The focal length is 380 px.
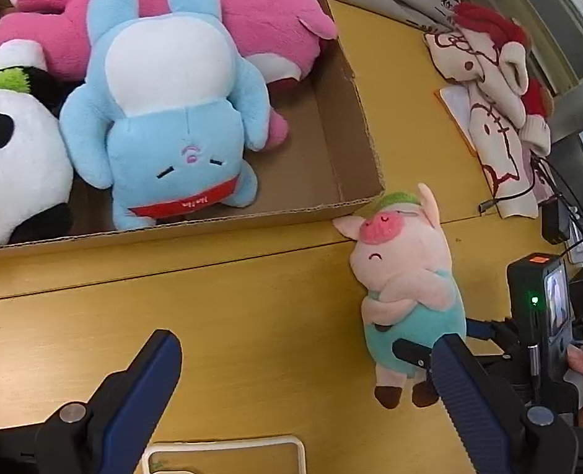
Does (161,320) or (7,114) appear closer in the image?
(7,114)

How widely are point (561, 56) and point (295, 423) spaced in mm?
707

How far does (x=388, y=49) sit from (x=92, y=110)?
0.438 meters

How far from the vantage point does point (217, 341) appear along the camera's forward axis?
332 mm

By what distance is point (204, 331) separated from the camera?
33.0cm

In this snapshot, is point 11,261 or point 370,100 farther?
point 370,100

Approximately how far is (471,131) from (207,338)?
44.8 centimetres

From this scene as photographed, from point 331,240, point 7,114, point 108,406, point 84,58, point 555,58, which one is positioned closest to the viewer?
point 108,406

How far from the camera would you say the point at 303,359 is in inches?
13.72

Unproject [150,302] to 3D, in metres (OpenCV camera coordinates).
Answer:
(-0.126, 0.059, 0.322)

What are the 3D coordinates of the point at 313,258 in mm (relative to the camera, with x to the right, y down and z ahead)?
(22, 21, 375)

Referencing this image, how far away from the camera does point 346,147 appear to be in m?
0.364

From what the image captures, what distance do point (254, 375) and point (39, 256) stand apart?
0.746 ft

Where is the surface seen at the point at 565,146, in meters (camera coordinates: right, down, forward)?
(0.486, -0.155, 0.535)

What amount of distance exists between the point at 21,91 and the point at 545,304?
16.69 inches

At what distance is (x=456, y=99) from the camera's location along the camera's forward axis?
512 mm

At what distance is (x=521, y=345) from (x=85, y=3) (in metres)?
0.462

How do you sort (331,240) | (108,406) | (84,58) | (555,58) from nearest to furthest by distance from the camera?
(108,406)
(84,58)
(331,240)
(555,58)

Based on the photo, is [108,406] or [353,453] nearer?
[108,406]

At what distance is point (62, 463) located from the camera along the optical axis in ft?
0.194

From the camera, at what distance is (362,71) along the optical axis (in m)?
0.477

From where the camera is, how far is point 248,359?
0.336 m

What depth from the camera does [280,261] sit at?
0.366m
